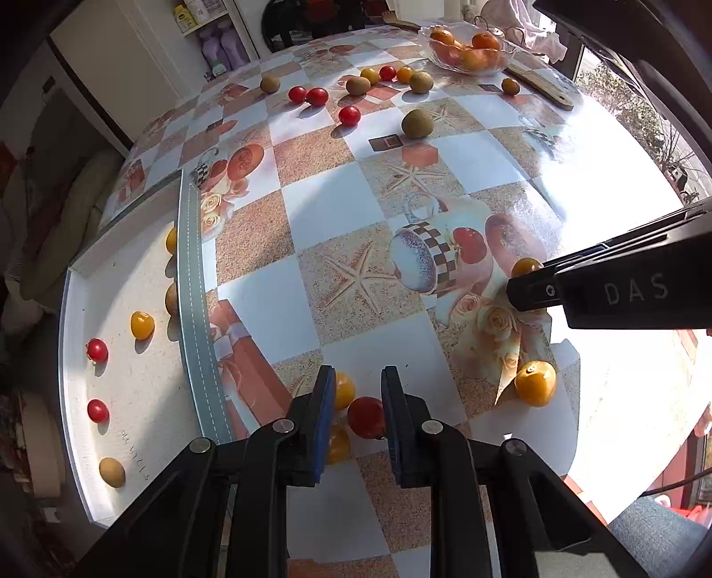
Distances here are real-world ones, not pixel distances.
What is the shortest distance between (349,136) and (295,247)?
11.8 cm

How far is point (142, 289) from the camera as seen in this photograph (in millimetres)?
187

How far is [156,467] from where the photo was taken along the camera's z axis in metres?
0.13

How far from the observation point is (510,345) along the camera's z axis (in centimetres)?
13.5

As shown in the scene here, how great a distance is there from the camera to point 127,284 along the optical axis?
0.635 feet

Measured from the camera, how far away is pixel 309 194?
0.19 metres

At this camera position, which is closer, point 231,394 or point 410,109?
point 231,394

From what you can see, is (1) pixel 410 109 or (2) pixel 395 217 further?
(1) pixel 410 109

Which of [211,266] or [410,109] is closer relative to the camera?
[211,266]

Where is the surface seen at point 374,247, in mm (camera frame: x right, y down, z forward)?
(10, -35, 167)

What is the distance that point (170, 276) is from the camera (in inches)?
7.32

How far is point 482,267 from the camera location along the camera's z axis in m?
0.15

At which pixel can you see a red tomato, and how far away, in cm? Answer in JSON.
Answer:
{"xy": [366, 417], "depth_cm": 12.1}

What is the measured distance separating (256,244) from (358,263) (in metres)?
0.08

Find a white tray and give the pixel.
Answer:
(85,267)

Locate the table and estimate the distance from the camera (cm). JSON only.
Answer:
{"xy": [347, 209], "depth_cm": 18.0}

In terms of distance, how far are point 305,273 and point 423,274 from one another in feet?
0.24

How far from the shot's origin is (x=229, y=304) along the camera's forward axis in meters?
0.17

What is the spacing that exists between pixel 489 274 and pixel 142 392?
25.9 centimetres

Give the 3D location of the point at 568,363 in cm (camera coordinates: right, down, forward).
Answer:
(12.4, 3.5, 12.4)
